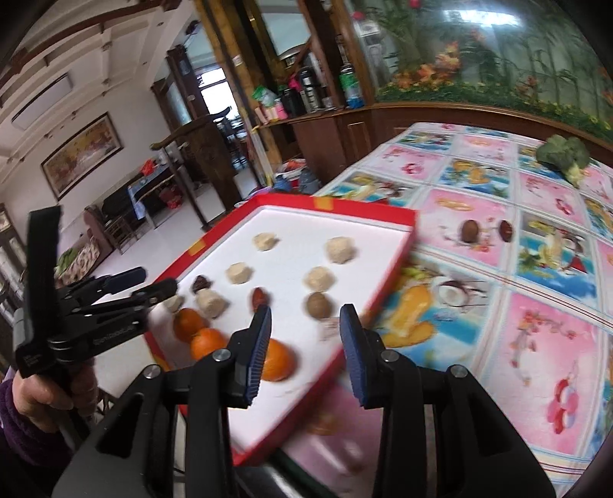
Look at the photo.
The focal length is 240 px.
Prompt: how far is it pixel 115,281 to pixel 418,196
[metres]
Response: 0.391

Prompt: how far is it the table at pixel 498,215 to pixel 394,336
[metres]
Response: 0.218

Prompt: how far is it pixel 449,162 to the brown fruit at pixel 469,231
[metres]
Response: 0.232

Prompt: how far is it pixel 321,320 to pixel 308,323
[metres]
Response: 0.011

